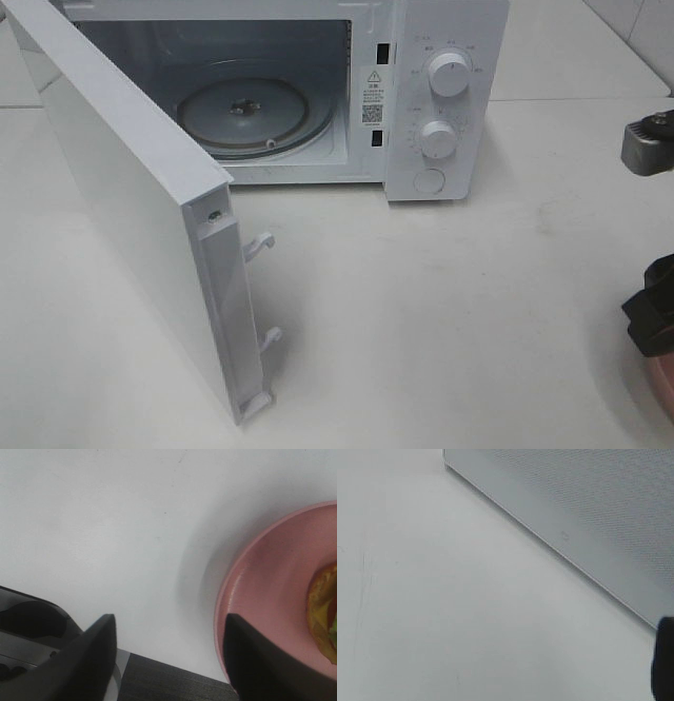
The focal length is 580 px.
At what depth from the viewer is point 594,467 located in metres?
0.424

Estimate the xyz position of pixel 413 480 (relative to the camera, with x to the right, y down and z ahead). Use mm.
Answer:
(-92, -95, 581)

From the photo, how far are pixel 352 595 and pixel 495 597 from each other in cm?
11.6

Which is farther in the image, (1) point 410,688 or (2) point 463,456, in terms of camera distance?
(2) point 463,456

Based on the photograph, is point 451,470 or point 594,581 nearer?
point 594,581

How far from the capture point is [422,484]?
0.577 m

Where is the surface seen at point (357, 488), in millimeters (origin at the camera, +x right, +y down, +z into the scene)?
(-145, -84, 565)

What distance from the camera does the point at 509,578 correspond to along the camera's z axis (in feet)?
1.630

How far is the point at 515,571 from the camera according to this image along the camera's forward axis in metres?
0.503

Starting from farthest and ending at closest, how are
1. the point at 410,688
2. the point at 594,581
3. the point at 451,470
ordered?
1. the point at 451,470
2. the point at 594,581
3. the point at 410,688

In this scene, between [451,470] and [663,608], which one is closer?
[663,608]

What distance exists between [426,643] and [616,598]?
0.162 meters

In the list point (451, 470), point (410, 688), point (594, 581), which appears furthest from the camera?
point (451, 470)

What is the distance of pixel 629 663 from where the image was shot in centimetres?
45.2

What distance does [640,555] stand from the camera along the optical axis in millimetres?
434

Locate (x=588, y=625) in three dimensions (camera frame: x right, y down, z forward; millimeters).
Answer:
(66, 40, 472)

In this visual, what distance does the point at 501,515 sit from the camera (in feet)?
1.813

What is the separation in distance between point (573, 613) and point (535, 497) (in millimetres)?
105

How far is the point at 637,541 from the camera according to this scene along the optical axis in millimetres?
429

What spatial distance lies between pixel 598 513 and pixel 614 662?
113mm

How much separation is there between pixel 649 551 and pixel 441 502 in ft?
0.717

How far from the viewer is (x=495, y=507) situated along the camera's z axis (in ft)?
1.837
